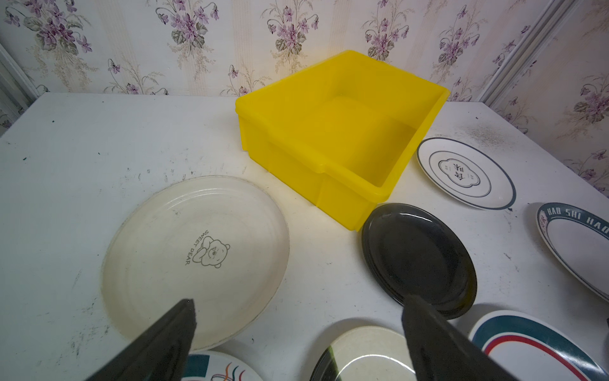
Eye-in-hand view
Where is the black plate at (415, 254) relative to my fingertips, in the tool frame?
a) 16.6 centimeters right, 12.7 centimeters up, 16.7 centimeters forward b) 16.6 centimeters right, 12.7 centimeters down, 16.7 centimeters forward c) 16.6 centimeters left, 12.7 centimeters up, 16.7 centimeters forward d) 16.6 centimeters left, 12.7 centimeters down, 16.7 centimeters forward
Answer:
b
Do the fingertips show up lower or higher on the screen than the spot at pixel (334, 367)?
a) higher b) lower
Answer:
a
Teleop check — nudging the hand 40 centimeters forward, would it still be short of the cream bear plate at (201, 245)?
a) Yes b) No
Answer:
b
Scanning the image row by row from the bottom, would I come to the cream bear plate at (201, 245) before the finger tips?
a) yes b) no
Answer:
b
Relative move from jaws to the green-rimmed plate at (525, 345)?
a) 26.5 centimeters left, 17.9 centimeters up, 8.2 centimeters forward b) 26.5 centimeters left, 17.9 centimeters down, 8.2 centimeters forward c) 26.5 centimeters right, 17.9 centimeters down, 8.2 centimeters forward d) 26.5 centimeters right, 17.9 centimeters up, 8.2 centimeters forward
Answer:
c
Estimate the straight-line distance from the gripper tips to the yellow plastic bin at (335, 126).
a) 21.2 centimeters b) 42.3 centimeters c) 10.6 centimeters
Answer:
b
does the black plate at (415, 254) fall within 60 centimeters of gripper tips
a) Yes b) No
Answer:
a
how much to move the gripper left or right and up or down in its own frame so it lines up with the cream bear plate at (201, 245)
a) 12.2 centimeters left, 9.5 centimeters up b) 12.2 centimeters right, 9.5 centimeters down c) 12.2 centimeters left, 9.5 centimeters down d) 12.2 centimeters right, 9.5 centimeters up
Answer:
c
